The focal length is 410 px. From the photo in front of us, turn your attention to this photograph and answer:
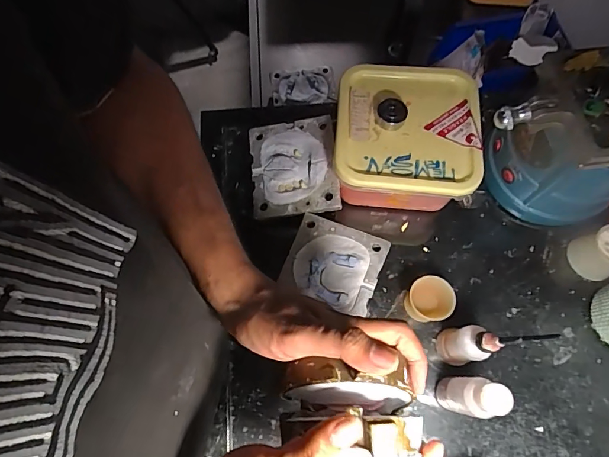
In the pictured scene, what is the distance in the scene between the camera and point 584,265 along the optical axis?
0.539 metres

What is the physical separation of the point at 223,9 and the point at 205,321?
59.65 inches

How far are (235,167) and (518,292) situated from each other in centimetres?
42.2

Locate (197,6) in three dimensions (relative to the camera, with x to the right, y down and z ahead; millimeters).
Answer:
(-395, -817, 1498)

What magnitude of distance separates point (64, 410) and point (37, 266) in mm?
77

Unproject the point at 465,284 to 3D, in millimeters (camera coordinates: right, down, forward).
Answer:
(211, 73, 534)

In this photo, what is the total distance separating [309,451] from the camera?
227mm

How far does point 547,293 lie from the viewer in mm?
529

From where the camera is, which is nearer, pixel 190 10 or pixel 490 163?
pixel 490 163

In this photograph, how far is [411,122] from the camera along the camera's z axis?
1.658 feet

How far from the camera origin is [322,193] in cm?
51.5

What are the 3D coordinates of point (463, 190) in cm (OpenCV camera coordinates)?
(18.0, -4.3, 46.2)

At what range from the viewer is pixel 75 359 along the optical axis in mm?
194

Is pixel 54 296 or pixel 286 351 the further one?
pixel 286 351

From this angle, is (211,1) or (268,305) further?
(211,1)

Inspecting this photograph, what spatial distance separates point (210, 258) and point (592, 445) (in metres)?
0.496

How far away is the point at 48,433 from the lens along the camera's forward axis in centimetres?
18.8

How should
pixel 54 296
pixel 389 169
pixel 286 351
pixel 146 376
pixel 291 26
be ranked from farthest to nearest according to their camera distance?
pixel 291 26 → pixel 389 169 → pixel 286 351 → pixel 146 376 → pixel 54 296

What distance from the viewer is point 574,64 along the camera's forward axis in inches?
17.08

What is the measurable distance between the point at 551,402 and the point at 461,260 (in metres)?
0.194

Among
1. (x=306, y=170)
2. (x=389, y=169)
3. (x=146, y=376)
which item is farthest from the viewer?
(x=306, y=170)

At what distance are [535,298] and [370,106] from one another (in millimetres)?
326

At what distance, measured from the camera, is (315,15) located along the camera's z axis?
112.5 cm
